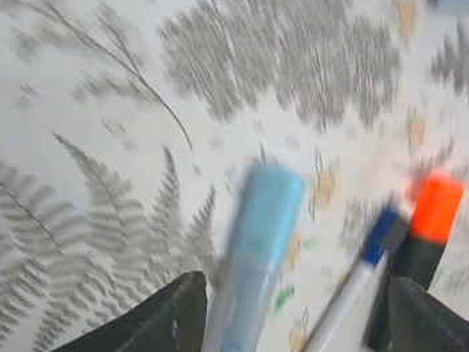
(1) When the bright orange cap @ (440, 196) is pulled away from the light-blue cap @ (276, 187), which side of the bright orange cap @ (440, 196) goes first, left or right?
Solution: right
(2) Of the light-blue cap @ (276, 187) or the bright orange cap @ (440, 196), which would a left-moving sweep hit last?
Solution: the light-blue cap
